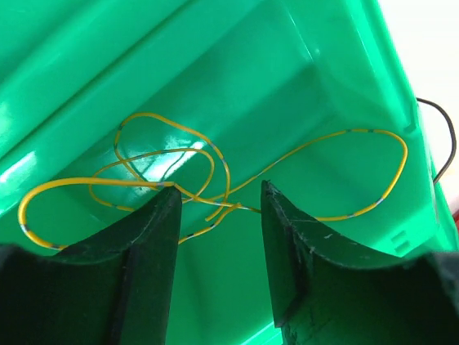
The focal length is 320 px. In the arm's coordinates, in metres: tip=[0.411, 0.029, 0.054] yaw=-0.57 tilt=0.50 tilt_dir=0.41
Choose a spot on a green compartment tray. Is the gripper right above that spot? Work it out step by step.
Green compartment tray: pixel (263, 51)
Spot straight below the gripper: (203, 160)
Offset right in the image ~ 0.032 m
Offset up in the image ~ 0.057 m
Image right, in the arm's axes = (cos(yaw), sin(yaw)) = (cos(-0.57), sin(-0.57)) = (0.842, -0.540)
Image up, in the arm's axes = (-sin(yaw), cos(yaw)) = (0.540, 0.842)
Move = offset right * image right + offset up * image up = 0.032 * (0.842, -0.540) + 0.057 * (0.540, 0.842) = (0.058, 0.031) m
Goal = tip + move = (0.411, 0.029) + (0.058, 0.031) = (0.469, 0.060) m
Distance to move = sqrt(0.058**2 + 0.031**2) = 0.066 m
Lined up (within 0.02 m)? 0.066 >= 0.02, so no
